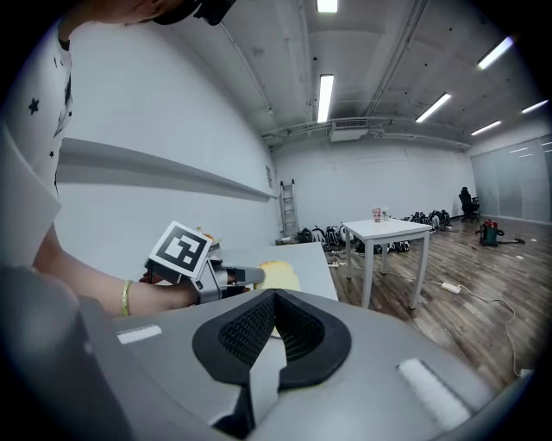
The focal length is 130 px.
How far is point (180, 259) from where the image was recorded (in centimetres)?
13.4

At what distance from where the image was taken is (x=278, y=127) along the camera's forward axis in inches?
105.23

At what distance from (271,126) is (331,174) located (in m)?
2.025

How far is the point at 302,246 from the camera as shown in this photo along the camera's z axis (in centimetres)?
87.2

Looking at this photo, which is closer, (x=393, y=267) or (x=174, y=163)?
(x=174, y=163)

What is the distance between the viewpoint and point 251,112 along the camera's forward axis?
2109 millimetres

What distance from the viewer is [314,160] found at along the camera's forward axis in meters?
3.467

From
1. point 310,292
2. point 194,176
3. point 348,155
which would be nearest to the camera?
point 310,292

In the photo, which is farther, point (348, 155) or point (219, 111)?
point (348, 155)

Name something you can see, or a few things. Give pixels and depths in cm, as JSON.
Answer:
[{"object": "bread", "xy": [278, 276], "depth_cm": 24.2}]

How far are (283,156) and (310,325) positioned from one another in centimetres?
418.2

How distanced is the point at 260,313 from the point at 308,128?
378.2 cm

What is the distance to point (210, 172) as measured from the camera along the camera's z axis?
3.571ft

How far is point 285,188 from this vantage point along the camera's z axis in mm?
3745

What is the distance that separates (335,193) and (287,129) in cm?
207.0

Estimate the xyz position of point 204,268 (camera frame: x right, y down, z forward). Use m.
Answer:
(-0.094, 0.061, 0.153)

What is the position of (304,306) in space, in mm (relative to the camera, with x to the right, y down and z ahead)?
(18, 57, 78)

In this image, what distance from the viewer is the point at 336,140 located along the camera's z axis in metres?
3.174
